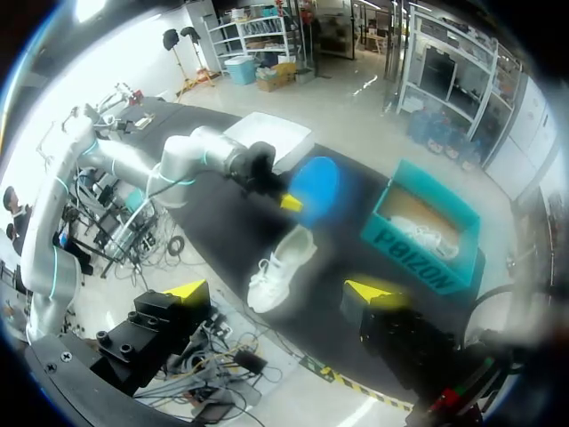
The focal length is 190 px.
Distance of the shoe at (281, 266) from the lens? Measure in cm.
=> 44.0
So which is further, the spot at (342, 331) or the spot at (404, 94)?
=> spot at (404, 94)
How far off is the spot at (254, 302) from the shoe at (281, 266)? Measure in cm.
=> 15.1
